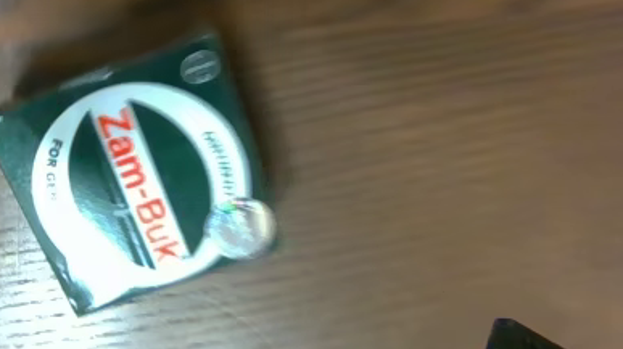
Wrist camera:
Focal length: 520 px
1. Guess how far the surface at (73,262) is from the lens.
The depth is 13 cm.
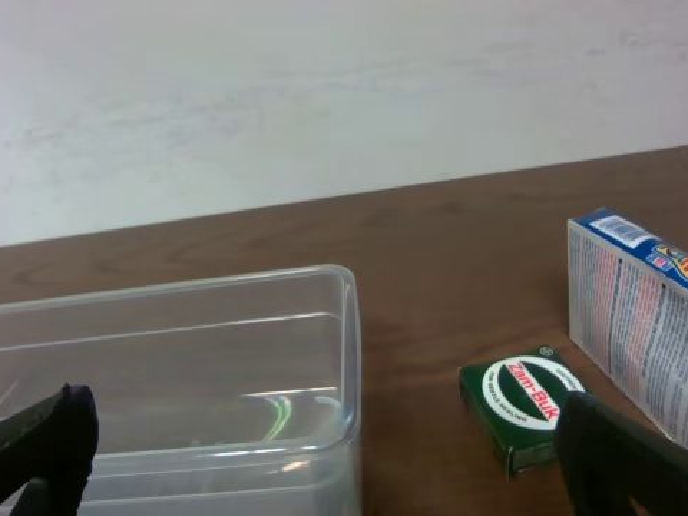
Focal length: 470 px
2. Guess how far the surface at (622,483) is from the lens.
The depth is 8 cm.
